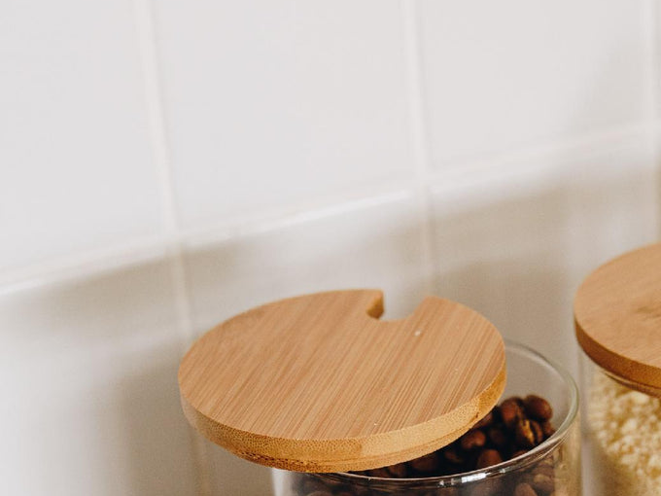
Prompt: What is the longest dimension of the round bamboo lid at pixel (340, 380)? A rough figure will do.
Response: Maybe 86 mm.

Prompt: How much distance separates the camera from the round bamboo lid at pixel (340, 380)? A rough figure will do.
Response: I'd say 510 mm.

